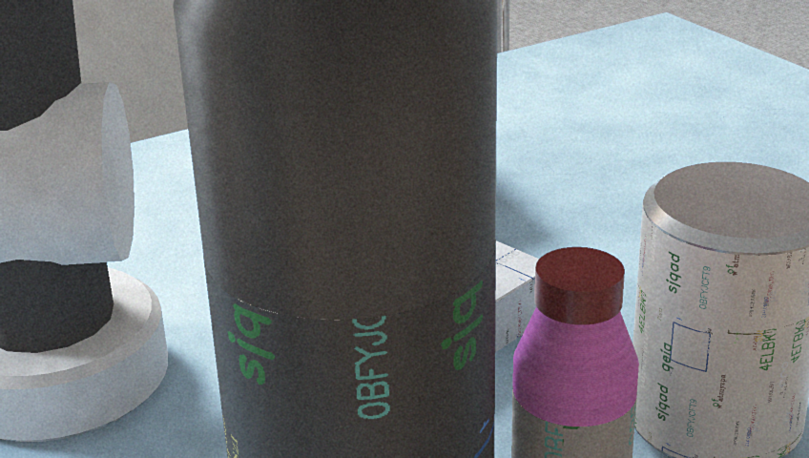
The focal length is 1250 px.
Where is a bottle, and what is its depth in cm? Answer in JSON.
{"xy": [575, 362], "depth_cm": 42.0}
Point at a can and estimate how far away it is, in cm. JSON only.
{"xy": [723, 312], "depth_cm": 47.7}
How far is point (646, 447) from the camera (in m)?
0.532
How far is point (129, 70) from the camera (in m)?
1.176
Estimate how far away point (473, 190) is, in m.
0.342
